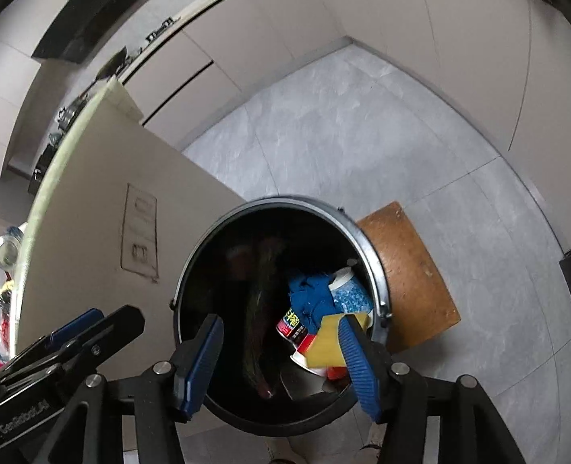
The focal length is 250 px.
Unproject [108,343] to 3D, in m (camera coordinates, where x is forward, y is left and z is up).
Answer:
(0.091, 0.089, -0.054)

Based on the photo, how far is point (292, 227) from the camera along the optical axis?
303 mm

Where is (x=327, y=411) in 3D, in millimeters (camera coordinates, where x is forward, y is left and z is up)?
(158, -35, -142)

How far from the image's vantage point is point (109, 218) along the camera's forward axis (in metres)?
0.34

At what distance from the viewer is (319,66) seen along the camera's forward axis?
1437 millimetres

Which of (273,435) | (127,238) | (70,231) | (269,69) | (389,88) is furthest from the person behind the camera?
(269,69)

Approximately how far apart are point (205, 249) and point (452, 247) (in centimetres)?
82.0

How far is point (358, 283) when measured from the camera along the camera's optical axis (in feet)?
1.15

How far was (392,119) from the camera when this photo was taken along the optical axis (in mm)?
1033

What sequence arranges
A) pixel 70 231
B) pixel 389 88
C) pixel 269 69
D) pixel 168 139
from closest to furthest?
pixel 70 231
pixel 389 88
pixel 269 69
pixel 168 139

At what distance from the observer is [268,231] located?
1.027 ft

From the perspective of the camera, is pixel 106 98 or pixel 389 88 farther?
pixel 389 88

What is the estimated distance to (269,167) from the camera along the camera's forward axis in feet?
4.22

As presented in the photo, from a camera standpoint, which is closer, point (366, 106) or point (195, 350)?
point (195, 350)

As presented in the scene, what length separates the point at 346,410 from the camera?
15.3 centimetres

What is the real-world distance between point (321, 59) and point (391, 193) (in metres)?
1.23

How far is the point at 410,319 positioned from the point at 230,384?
11.79 inches

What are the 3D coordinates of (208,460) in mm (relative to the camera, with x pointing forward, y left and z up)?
(802, 389, -1140)

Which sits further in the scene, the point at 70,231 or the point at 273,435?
the point at 70,231

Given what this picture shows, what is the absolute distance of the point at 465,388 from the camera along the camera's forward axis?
6.1cm

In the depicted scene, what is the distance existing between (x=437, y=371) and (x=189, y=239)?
2.776ft

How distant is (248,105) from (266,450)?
205.2 cm

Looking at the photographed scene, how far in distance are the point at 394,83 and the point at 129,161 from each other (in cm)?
133.0
